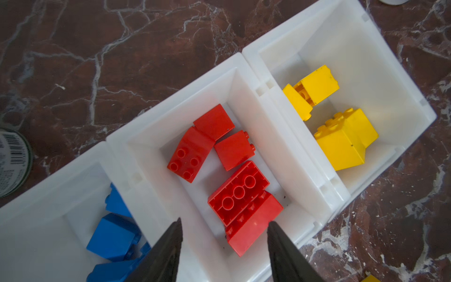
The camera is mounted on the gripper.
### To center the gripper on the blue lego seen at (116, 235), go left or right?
Left!

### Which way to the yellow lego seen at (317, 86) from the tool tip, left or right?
I'm going with right.

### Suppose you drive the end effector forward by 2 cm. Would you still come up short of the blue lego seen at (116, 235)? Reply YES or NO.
YES

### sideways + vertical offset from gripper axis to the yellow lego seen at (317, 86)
You'd move 0.11 m to the right and 0.06 m up.

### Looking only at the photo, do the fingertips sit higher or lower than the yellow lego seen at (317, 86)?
In the photo, the fingertips appear lower than the yellow lego seen at (317, 86).

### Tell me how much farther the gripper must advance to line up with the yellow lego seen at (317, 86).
0.13 m ahead.

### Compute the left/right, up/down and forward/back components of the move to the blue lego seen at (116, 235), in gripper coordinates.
In the end effector's own frame, reaching the blue lego seen at (116, 235) takes a move of 0.11 m to the left, 0.07 m down and 0.05 m forward.

